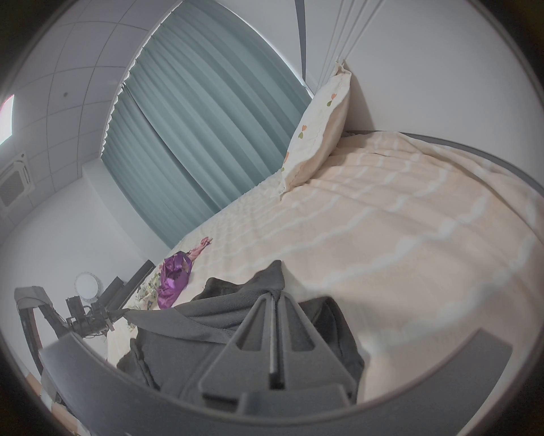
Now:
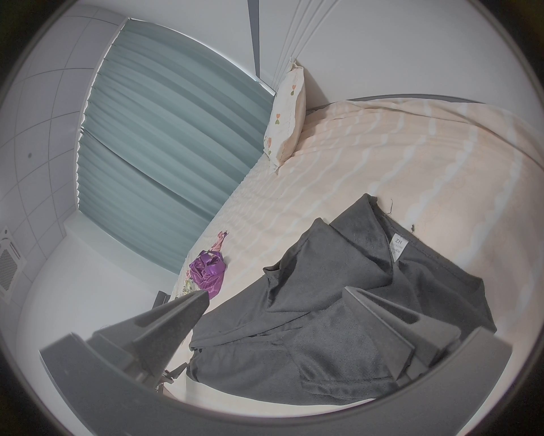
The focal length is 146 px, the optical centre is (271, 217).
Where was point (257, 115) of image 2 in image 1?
[293, 121]
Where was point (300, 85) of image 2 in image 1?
[342, 96]
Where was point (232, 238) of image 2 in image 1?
[208, 253]
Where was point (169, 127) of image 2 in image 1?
[203, 108]
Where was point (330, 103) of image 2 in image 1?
[375, 130]
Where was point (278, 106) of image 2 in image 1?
[308, 115]
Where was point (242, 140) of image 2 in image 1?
[272, 144]
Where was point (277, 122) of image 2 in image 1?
[301, 135]
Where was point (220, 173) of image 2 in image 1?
[240, 169]
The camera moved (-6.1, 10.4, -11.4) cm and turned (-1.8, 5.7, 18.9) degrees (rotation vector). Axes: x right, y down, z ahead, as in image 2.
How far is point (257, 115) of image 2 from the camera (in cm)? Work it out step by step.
Match in image 1: (293, 121)
Lens distortion: too large to triangulate
Depth by eye ≈ 129.2 cm
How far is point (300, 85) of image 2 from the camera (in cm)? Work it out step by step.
Match in image 1: (342, 96)
Lens distortion: too large to triangulate
Depth by eye ≈ 40.1 cm
